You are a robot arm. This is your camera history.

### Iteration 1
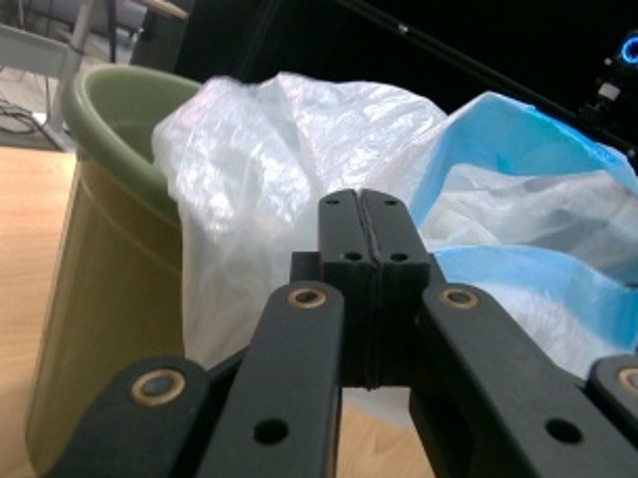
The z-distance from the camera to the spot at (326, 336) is 6.7 centimeters.

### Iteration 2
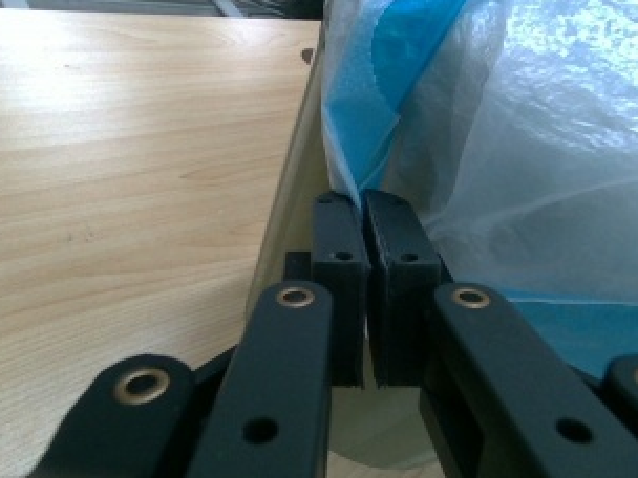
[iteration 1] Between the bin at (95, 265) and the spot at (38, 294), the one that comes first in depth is the bin at (95, 265).
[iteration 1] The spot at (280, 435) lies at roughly 5.3 centimeters from the camera.
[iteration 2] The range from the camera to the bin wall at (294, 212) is 17.7 centimeters.
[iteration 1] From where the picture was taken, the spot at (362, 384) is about 9.2 centimeters away.
